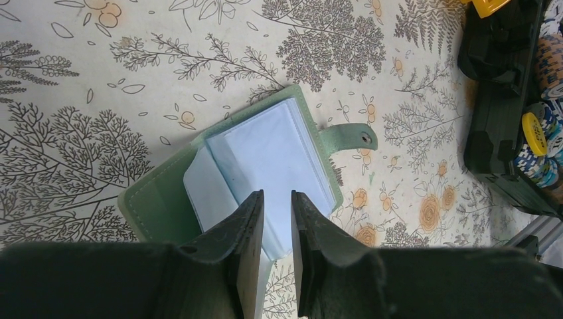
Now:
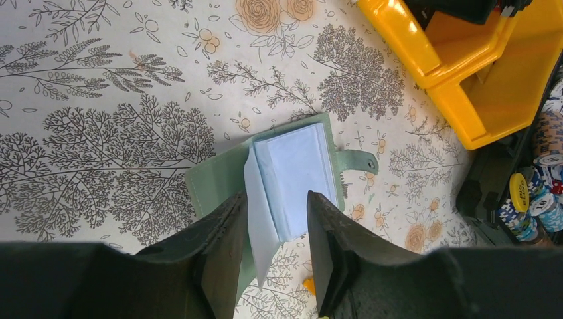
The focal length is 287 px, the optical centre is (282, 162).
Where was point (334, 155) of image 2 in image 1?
[318, 136]
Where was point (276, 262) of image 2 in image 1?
[272, 287]
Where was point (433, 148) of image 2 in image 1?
[429, 104]
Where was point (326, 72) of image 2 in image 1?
[283, 32]
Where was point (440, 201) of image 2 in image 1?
[448, 163]
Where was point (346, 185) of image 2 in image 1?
[339, 169]
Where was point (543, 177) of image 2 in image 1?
[554, 111]
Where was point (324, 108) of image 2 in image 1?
[292, 79]
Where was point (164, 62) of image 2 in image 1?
[35, 50]
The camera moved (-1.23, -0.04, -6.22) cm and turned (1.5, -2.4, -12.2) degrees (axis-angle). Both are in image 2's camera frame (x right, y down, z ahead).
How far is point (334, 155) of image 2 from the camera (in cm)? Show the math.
Match in image 1: (318, 136)
Lens distortion: small
Without the rotation = (318, 136) rotated by (-1.5, 2.4, 12.2) degrees = (334, 153)
Disparity in y = 153 - 155 = -2 px, too small to triangulate
Estimated depth ≈ 27.7 cm
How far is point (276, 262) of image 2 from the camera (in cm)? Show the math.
Match in image 1: (272, 287)
Lens distortion: small
Without the rotation = (272, 287) rotated by (-1.5, 2.4, 12.2) degrees = (257, 292)
Disparity in y = 292 - 262 = 30 px
Pixels from centre = 292 - 162 = 130 px
Depth = (focal length · move down - pixels from centre · move ahead) / disparity = (287 · (-0.04) - 130 · (-6.22)) / 30 = (-11.48 - (-808.6)) / 30 = 797.12 / 30 = 26.6 cm
